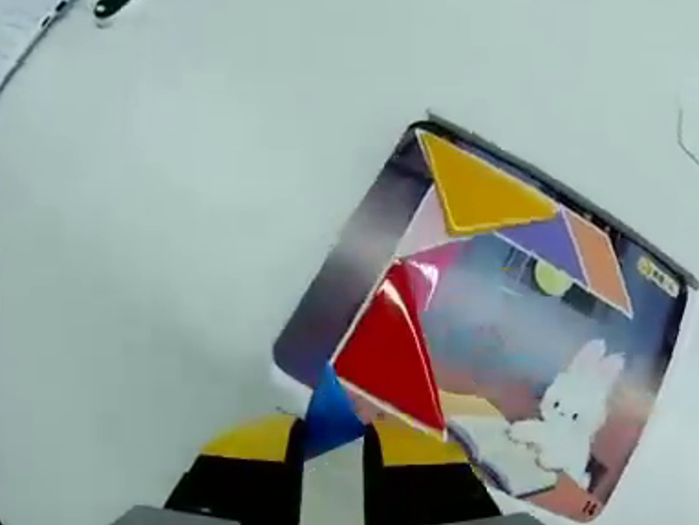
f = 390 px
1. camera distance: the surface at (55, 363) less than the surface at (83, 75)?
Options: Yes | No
Yes
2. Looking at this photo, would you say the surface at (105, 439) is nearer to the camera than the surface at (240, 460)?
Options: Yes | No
No
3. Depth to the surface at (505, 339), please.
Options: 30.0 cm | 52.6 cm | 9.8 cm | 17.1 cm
17.1 cm
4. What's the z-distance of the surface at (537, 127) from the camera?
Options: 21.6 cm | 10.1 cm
21.6 cm
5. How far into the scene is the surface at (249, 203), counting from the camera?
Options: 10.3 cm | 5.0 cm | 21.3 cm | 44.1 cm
21.3 cm
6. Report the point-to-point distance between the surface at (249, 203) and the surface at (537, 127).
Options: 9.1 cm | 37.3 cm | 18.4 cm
18.4 cm
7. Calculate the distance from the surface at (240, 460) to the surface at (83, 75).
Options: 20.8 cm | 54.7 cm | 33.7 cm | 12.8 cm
33.7 cm
